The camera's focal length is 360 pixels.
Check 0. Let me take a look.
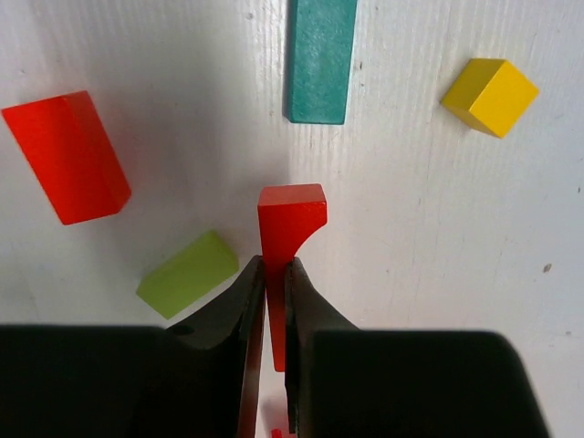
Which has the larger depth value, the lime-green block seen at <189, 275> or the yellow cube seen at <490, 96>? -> lime-green block
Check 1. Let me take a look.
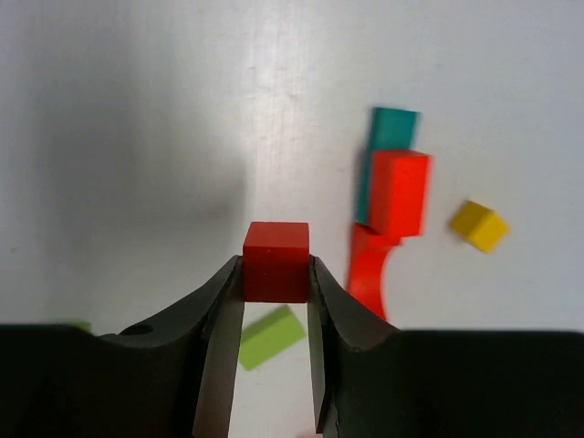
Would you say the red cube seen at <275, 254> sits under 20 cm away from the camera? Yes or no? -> Yes
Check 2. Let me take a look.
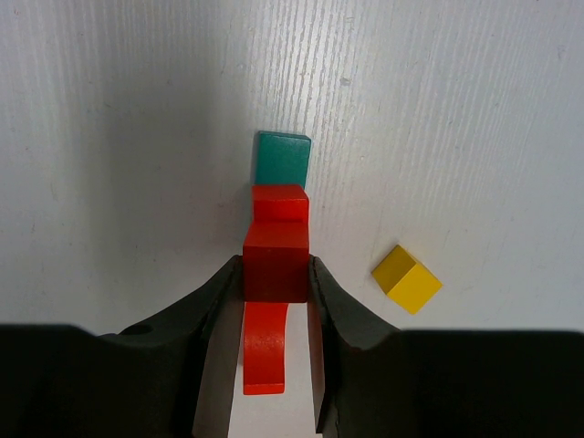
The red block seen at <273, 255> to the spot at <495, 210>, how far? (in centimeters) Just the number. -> 16
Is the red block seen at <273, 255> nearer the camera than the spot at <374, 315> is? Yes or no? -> No
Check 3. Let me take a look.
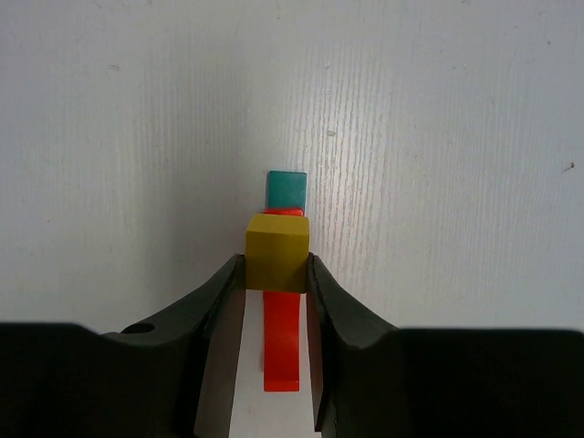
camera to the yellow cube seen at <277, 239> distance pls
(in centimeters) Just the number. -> 14
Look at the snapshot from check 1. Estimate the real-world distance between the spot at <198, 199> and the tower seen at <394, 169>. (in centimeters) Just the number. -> 12
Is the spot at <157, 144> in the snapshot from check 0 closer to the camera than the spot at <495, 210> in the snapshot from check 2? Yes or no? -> Yes
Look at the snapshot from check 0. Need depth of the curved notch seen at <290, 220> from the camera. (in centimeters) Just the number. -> 13
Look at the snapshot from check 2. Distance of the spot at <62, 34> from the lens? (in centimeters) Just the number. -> 15
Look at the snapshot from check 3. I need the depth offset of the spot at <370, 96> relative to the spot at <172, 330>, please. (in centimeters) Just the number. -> 17
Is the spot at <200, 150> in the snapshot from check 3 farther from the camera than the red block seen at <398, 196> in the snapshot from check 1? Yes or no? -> Yes
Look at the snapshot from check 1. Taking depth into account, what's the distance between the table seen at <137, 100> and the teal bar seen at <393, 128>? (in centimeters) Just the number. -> 15
